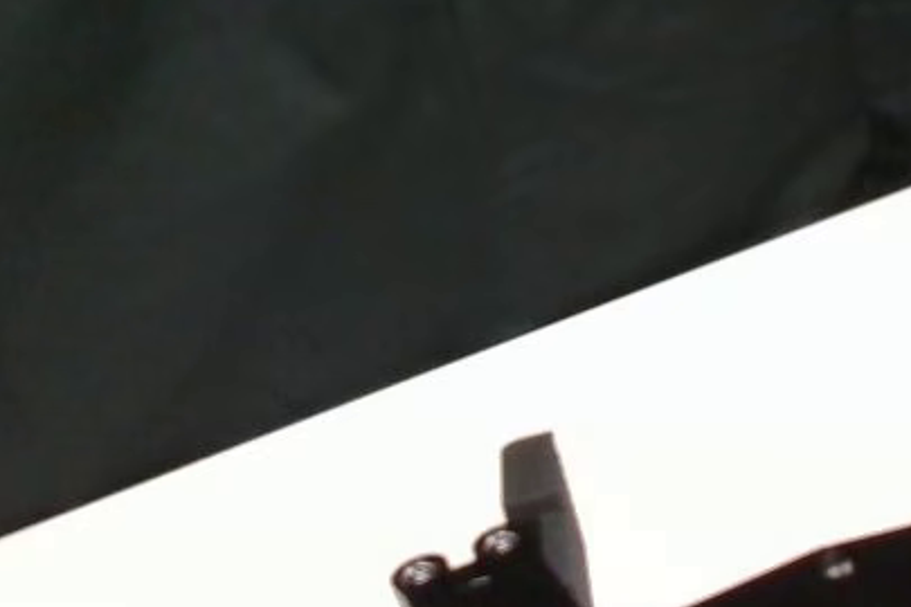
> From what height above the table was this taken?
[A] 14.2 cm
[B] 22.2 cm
B
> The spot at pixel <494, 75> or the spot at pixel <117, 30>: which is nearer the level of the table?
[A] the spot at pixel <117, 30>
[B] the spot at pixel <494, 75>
B
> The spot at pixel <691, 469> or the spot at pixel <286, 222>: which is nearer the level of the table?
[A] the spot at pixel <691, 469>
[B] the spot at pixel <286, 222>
A
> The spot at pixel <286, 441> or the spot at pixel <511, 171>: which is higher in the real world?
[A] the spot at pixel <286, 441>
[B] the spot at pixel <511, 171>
B
